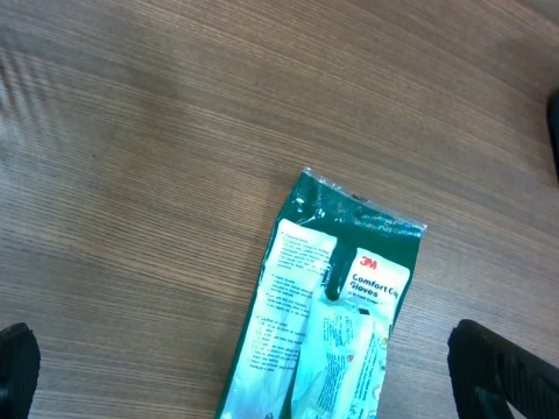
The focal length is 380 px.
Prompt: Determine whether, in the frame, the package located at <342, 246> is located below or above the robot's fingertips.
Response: above

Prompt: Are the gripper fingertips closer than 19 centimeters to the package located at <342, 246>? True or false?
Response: false

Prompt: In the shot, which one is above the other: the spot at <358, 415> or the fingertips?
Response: the fingertips

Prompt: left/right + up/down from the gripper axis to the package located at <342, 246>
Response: right: 7.5 centimeters; down: 9.3 centimeters

